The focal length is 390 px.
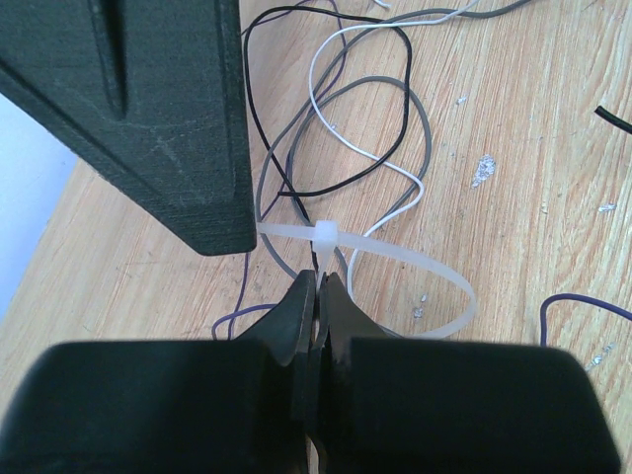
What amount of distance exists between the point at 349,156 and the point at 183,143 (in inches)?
6.90

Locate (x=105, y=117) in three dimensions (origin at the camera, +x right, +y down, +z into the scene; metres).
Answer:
(-0.038, -0.022, 0.069)

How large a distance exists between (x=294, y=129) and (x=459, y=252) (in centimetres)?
15.5

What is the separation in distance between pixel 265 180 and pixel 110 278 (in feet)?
0.63

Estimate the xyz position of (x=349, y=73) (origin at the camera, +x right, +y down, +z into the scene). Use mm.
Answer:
(23, -114, 267)

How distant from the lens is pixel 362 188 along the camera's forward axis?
22.6 centimetres

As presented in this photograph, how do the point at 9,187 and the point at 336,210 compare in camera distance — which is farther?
the point at 9,187

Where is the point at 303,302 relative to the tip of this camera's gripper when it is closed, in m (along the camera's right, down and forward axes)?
(0.003, 0.000, -0.043)

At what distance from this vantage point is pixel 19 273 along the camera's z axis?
519mm

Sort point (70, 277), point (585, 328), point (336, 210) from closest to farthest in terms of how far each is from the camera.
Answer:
point (585, 328)
point (336, 210)
point (70, 277)

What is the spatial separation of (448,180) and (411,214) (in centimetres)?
2.5

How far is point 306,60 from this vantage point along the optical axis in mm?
302

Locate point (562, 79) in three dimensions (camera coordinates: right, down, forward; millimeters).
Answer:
(116, -75, 181)

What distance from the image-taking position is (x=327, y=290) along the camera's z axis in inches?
4.65

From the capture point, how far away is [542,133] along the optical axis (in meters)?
0.18

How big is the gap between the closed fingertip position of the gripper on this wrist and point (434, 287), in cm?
7.0

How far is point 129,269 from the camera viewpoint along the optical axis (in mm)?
343

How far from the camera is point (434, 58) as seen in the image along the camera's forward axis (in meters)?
0.23

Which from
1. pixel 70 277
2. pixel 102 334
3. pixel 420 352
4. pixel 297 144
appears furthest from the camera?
pixel 70 277

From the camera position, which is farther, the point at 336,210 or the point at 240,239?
the point at 336,210

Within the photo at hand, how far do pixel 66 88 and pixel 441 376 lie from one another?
7.1 cm

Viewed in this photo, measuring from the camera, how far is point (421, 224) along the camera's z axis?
7.72 inches

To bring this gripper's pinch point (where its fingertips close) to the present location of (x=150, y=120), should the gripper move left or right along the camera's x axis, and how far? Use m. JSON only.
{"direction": "left", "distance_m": 0.025}

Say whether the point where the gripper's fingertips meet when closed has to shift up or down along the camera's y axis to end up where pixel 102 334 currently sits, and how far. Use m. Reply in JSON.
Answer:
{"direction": "down", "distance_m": 0.065}

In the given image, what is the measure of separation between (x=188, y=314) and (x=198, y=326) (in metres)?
0.02

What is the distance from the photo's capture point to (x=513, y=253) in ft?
0.55

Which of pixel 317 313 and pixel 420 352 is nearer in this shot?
pixel 420 352
